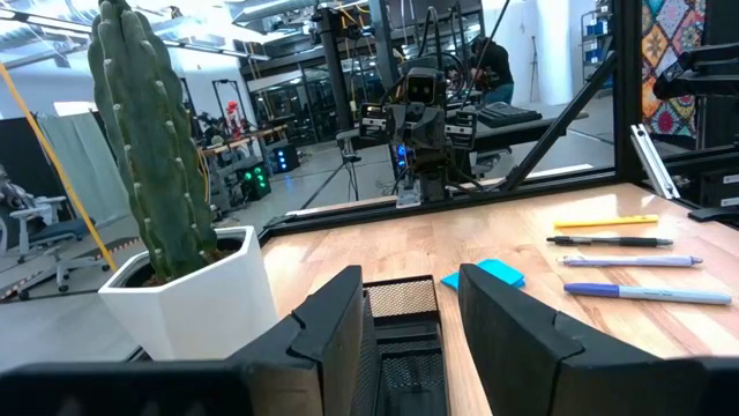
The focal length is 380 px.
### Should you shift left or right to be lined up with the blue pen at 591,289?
right

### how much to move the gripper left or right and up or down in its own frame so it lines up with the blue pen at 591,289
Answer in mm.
right by 222mm; down by 157mm

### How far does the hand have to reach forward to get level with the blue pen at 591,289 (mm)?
approximately 247mm

